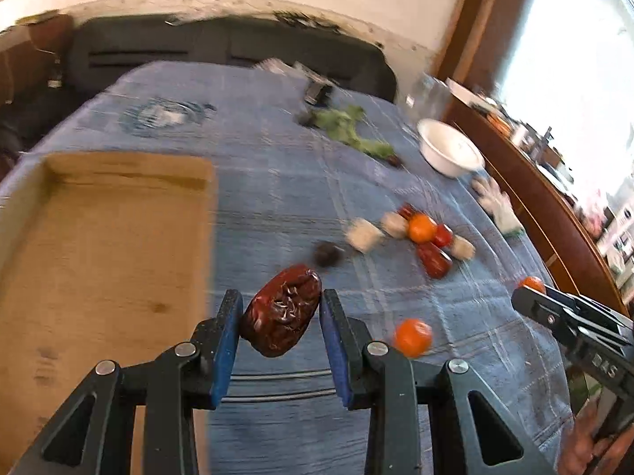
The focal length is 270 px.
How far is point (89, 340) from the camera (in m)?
0.14
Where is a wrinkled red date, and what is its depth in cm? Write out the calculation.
Location: (281, 318)
Opposite edges: (258, 291), (308, 326)
Span in pixels = √((308 − 258)² + (326 − 291)²) = 61 px
Actual span ≈ 2.5 cm
Depth = focal length × actual span / span in pixels = 270 × 2.5 / 61 = 11.1 cm
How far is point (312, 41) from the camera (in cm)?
112.6
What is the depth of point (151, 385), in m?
0.06
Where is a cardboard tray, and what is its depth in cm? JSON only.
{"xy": [96, 264], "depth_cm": 18.4}
